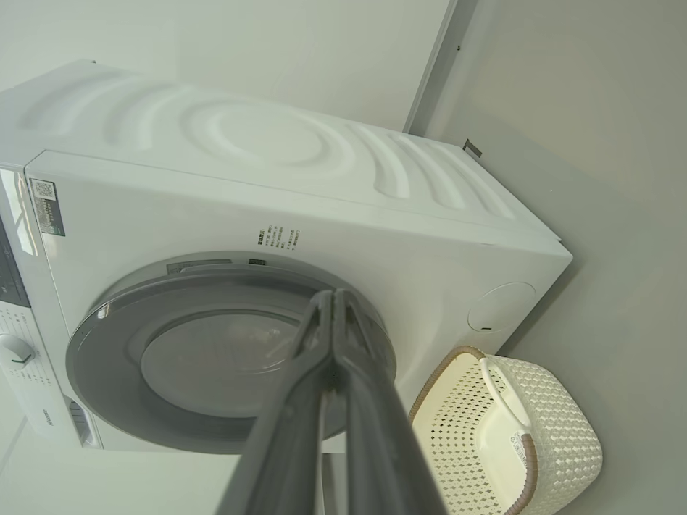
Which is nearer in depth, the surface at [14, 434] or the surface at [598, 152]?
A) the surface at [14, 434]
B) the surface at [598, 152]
B

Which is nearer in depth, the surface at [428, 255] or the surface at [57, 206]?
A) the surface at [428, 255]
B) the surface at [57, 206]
B

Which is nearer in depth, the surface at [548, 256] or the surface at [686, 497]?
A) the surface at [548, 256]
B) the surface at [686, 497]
B

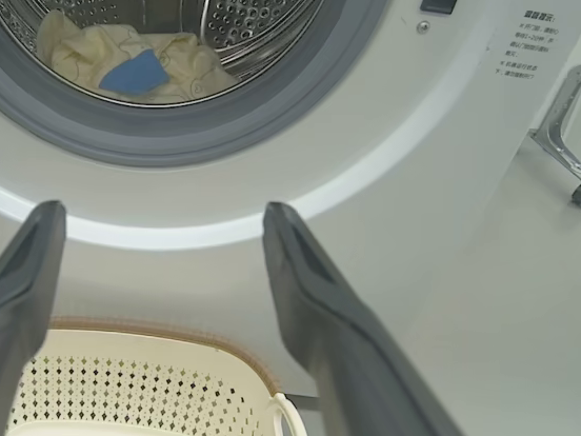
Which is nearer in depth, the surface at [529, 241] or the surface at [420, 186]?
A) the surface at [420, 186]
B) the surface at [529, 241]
A

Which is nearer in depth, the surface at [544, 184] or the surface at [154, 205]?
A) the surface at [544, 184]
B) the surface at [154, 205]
B

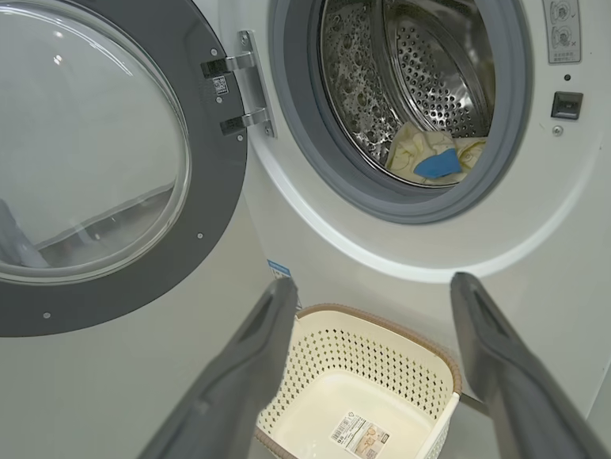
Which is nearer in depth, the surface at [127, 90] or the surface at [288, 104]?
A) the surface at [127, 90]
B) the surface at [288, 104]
A

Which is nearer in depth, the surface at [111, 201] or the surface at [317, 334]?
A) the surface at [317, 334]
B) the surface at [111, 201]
B

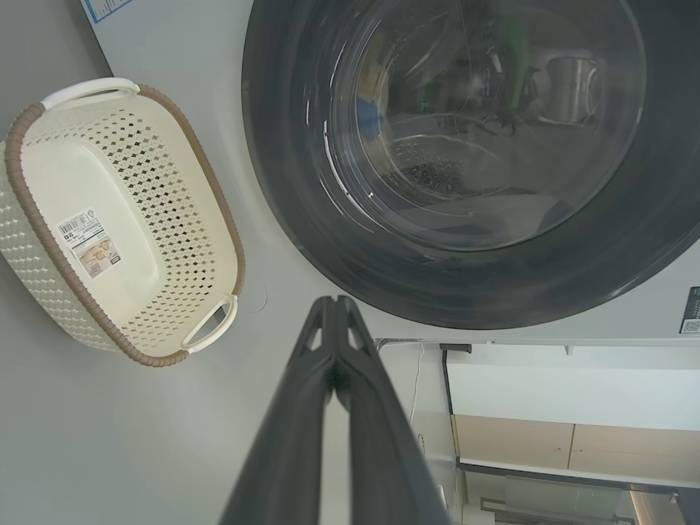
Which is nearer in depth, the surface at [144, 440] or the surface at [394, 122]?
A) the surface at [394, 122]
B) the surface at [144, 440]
A

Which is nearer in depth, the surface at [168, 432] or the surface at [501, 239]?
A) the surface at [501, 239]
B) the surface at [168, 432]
A

